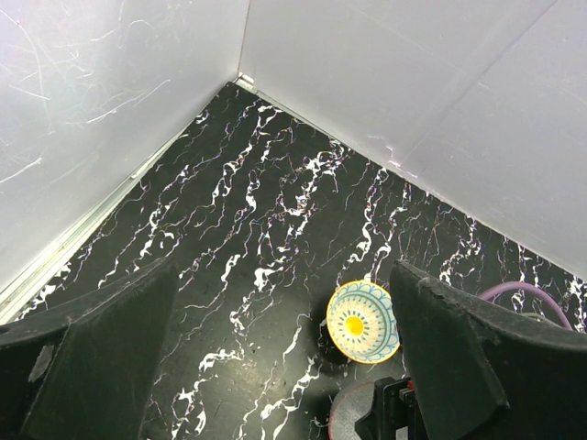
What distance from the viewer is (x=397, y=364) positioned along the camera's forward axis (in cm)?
57.3

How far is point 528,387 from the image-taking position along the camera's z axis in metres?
0.063

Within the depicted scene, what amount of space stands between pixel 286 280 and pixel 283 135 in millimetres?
303

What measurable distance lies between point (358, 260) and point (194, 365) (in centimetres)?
31.9

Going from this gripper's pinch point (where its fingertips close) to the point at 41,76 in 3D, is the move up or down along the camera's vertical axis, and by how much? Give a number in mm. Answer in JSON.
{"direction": "up", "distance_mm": 167}

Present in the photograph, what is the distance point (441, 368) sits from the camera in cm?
9.8

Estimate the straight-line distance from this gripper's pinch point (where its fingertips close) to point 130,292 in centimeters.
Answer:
6.2

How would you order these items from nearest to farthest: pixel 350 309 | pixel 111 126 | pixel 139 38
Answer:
pixel 139 38 < pixel 111 126 < pixel 350 309

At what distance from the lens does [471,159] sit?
0.676 m

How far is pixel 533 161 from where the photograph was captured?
0.627 m

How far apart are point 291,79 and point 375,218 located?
1.075ft

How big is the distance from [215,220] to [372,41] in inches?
15.78

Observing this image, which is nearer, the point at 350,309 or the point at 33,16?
the point at 33,16

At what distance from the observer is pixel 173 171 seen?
2.046 feet

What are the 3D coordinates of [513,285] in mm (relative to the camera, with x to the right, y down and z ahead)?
(441, 123, 693)

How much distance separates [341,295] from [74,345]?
0.518 metres

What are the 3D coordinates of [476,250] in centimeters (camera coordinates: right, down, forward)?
(38.3, 5.7, 72.1)

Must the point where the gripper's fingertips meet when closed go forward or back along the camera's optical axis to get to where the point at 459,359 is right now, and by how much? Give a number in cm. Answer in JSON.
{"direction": "back", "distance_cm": 6.1}

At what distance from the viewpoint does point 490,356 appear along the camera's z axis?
75mm

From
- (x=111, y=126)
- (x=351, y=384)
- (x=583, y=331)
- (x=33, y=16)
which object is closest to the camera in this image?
(x=33, y=16)

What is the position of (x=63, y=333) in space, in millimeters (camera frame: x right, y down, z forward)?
(-47, 23, 75)

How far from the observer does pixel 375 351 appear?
21.14 inches

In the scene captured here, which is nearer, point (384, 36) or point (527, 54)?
point (527, 54)

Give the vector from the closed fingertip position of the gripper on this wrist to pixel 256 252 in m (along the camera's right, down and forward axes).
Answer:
(-0.049, 0.031, 0.447)

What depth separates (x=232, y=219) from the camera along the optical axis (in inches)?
24.10

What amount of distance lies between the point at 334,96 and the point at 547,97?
35.3 cm

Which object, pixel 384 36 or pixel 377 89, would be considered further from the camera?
pixel 377 89
